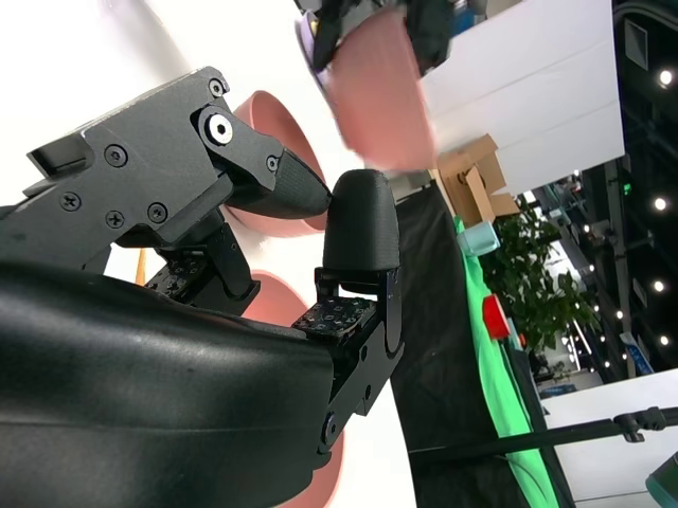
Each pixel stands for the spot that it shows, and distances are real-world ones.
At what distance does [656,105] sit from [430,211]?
3.199 meters

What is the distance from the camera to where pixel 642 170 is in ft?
12.085

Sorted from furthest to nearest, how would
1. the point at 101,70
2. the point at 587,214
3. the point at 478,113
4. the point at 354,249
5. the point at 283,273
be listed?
the point at 587,214
the point at 478,113
the point at 283,273
the point at 101,70
the point at 354,249

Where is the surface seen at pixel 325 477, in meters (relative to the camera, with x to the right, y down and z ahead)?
(-0.009, 0.125, 0.235)

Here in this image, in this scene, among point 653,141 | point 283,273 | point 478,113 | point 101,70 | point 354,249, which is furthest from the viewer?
point 653,141

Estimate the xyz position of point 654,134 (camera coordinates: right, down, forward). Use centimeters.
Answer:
(253.9, -99.0, 335.3)

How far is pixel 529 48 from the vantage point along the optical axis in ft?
6.071

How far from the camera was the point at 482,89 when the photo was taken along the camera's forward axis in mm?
1976

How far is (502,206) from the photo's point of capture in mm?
2217

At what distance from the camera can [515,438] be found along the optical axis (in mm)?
724

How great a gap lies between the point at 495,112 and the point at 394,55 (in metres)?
1.993

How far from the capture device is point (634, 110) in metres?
3.468

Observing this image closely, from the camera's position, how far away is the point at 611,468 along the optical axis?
1.552 metres

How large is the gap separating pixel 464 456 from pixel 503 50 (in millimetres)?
1773

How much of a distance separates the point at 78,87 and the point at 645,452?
78.81 inches

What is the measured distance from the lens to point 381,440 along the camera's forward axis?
1.503ft

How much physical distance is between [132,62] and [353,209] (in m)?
0.260

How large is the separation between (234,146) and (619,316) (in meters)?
5.040

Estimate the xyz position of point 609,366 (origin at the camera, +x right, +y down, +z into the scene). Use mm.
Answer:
(2697, 1111, 4161)

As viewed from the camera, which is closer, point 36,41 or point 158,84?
point 36,41

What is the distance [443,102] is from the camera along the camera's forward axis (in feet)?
6.624

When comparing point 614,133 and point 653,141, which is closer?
point 614,133

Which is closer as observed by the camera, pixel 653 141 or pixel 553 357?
pixel 653 141
